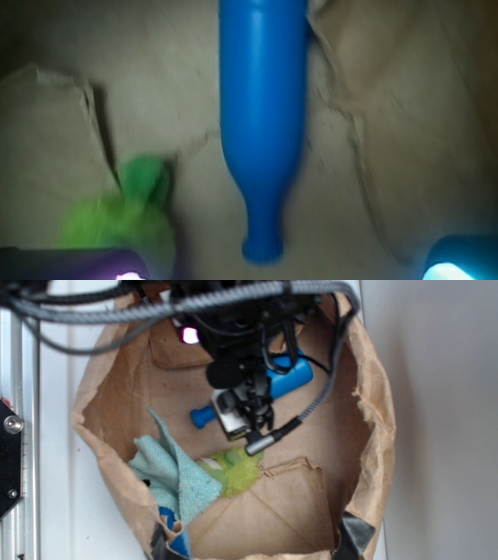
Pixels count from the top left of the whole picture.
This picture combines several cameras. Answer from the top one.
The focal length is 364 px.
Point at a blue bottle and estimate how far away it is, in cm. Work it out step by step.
Position in the image: (263, 94)
Edge pixels: (220, 116), (305, 116)
Span in pixels = 305 - 220 = 85 px
Real span ≈ 3.3 cm
Distance from the camera = focal length · real span / span in pixels = 364 · 3.3 / 85 = 14.1 cm
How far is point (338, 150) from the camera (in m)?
0.159
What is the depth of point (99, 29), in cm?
15.5
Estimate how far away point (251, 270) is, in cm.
15.9
